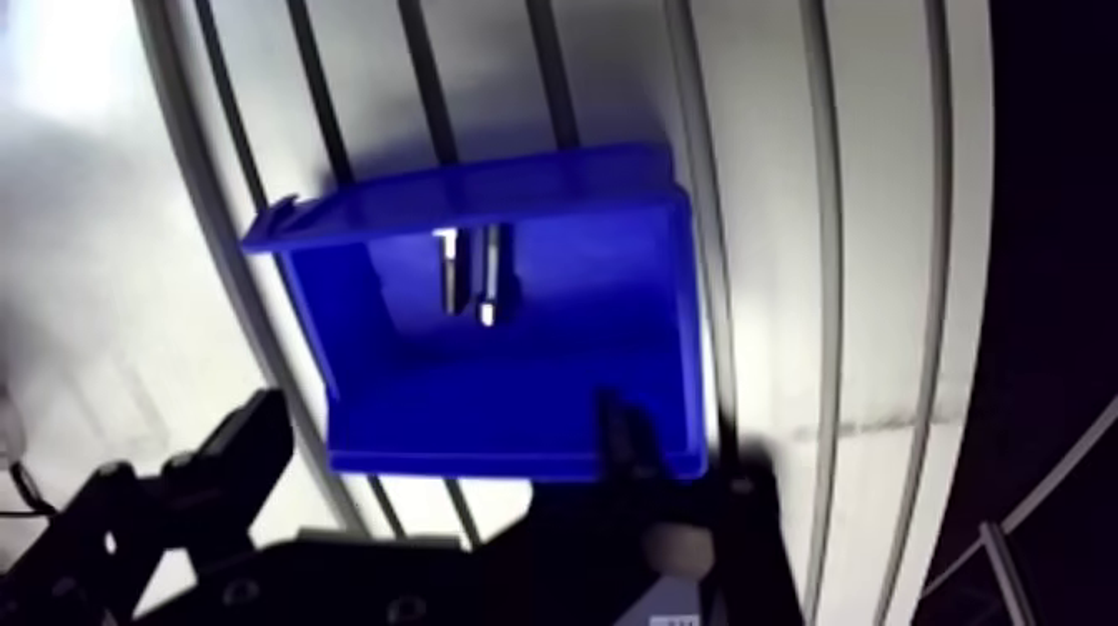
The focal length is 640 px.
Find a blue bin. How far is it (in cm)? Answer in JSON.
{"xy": [463, 397], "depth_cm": 26.8}
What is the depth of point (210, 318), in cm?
30.1
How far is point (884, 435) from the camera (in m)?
0.279
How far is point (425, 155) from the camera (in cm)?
25.2
